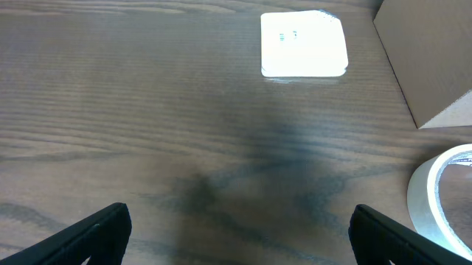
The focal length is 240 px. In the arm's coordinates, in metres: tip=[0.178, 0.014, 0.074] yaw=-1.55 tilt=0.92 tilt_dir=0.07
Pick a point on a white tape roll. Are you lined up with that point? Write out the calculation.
White tape roll: at (426, 213)
Spot straight below the gripper: (243, 232)
Error right in the image: about 0.119 m
Error up in the image: about 0.011 m
Image right, in the arm's axes = (cos(yaw), sin(yaw)) = (cos(-1.55), sin(-1.55)) = (0.021, -1.000)
Image up, in the arm's axes = (-sin(yaw), cos(yaw)) = (1.000, 0.021)
Move = error right * image right + error up * image up = 0.119 * (0.021, -1.000) + 0.011 * (1.000, 0.021) = (0.013, -0.119) m
Goal = tip + move = (0.178, 0.014) + (0.013, -0.119) = (0.191, -0.105) m
Length of the move = sqrt(0.013^2 + (-0.119)^2) = 0.120 m
Lined up (within 0.02 m)? 0.120 >= 0.02, so no
